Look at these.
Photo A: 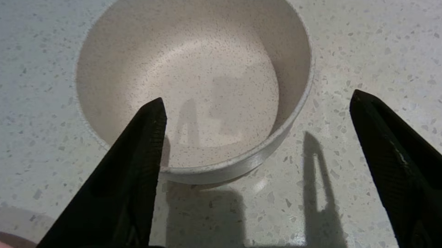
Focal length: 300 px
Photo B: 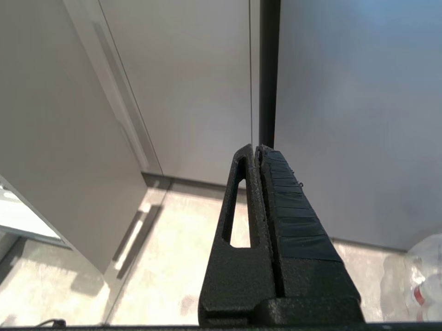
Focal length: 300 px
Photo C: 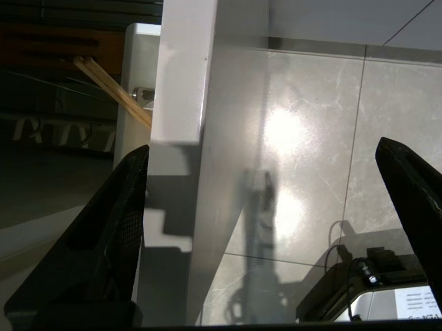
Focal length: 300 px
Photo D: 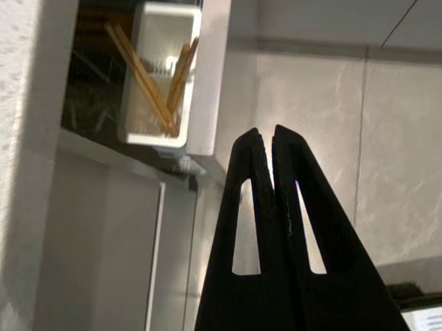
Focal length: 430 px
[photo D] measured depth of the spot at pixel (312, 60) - 40 in
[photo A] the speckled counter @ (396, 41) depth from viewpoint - 9 in
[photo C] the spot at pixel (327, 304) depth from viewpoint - 28 in
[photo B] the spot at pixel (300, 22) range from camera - 17 in
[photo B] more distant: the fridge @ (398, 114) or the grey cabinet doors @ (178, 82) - the grey cabinet doors
